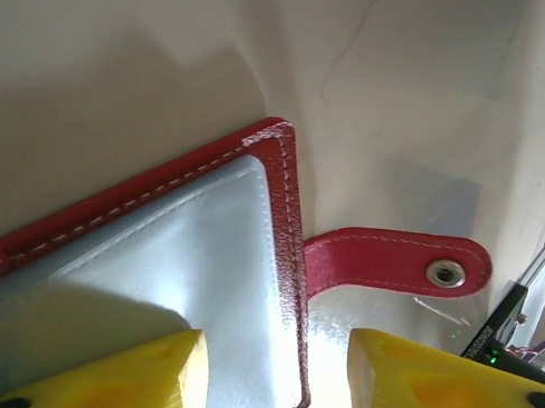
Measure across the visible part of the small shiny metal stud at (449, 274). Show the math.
Physical span ≈ 1.0 cm
Endpoints: (426, 274), (465, 274)
Apparent span = 465 − 426 = 39 px
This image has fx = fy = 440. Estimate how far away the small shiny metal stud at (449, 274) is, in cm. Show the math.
Depth = focal length × physical span ÷ apparent span = 440 × 1.0 ÷ 39 = 11.3 cm
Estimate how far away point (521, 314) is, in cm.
41.2
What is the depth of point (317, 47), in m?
0.097
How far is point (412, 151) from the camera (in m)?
0.149
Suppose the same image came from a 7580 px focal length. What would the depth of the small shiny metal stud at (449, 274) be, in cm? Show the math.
Depth = focal length × physical span ÷ apparent span = 7580 × 1.0 ÷ 39 = 194.4 cm
